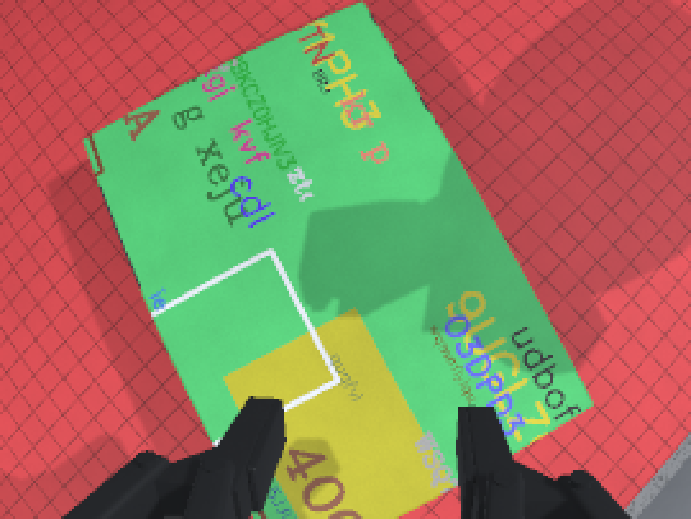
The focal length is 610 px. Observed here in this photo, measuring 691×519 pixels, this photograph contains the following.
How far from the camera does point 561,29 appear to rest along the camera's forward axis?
26.4 cm

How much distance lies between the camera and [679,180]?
0.814ft

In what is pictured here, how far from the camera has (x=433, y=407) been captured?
0.193m

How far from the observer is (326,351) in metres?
0.198

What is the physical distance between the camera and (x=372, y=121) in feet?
0.697

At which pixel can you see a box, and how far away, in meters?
[328,277], 0.203 meters

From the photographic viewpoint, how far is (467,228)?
204 millimetres
